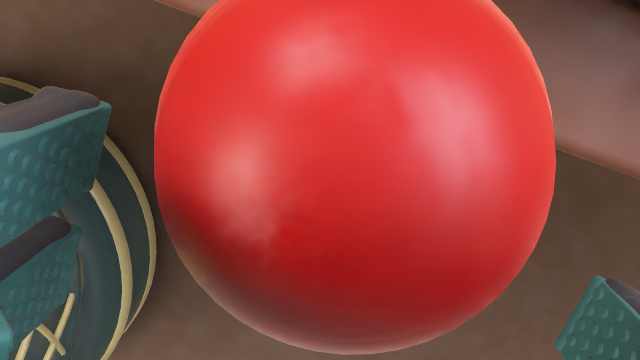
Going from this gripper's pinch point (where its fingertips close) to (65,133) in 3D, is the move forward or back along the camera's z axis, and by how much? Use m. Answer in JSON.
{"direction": "back", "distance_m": 0.029}

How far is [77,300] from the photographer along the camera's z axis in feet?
2.490

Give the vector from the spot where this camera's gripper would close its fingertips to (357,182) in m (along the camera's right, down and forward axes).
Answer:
(0.003, -0.025, -0.073)

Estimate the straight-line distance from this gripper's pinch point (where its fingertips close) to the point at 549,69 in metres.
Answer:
0.099

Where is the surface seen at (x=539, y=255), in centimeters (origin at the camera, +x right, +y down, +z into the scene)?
(38.9, 13.4, 96.2)

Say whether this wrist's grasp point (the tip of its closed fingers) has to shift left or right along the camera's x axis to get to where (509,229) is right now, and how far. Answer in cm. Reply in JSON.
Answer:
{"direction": "right", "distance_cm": 2.0}

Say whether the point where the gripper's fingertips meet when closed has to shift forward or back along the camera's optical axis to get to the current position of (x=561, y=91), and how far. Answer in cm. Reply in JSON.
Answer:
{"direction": "forward", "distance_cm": 4.1}

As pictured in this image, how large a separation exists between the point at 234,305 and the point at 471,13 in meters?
0.043

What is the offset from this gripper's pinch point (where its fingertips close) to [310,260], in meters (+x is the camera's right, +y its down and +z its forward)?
(-0.002, -0.016, -0.070)

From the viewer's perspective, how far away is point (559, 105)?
16.9 cm

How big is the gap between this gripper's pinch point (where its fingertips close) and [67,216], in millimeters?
701

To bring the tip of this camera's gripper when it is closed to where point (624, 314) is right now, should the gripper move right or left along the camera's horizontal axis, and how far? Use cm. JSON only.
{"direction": "right", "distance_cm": 6.1}

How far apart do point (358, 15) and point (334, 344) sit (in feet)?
0.127

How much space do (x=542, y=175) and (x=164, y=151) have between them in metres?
0.042

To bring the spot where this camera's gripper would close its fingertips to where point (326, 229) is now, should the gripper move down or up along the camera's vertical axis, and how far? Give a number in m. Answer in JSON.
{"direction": "up", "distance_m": 0.020}

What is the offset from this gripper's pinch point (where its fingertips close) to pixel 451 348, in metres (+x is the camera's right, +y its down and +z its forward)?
(0.248, 0.294, 0.900)

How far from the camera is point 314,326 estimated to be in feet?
0.206

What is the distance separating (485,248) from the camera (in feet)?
0.190

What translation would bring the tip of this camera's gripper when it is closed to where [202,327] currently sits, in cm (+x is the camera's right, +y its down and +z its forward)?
(-22.5, 25.6, 90.8)

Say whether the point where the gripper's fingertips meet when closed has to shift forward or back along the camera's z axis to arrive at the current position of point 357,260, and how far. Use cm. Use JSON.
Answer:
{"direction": "back", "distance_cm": 7.0}
